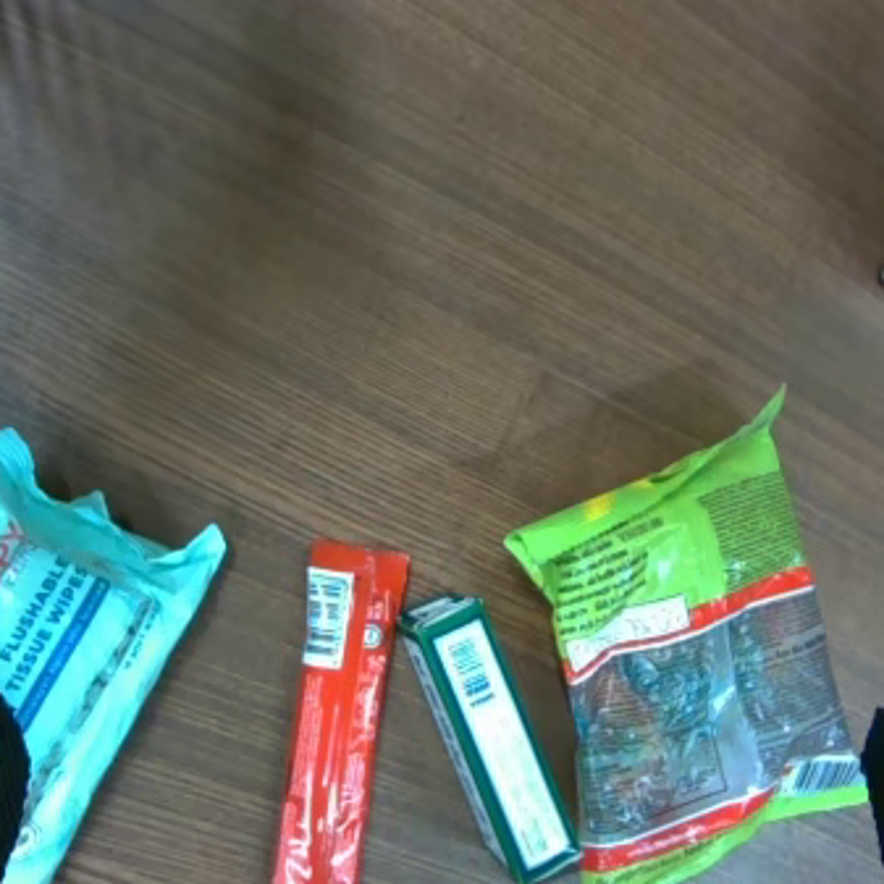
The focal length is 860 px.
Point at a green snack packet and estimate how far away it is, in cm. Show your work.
Pixel: (667, 567)
Opposite edges: (647, 477), (729, 849)
Size in the image = sqrt((729 - 647)^2 + (849 - 477)^2) = 381 px
Actual size: about 14.1 cm
Depth = focal length * actual size / size in the image = 860 * 14.1 / 381 = 31.8 cm
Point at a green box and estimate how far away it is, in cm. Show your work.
Pixel: (457, 657)
Opposite edges: (451, 754), (529, 723)
Size in the image = sqrt((529 - 451)^2 + (754 - 723)^2) = 84 px
Actual size: about 2.7 cm
Depth = focal length * actual size / size in the image = 860 * 2.7 / 84 = 27.6 cm
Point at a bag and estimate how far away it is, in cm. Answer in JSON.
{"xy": [56, 622], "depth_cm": 24.1}
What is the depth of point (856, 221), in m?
0.401
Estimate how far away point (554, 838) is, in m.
0.280
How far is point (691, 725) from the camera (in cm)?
30.4
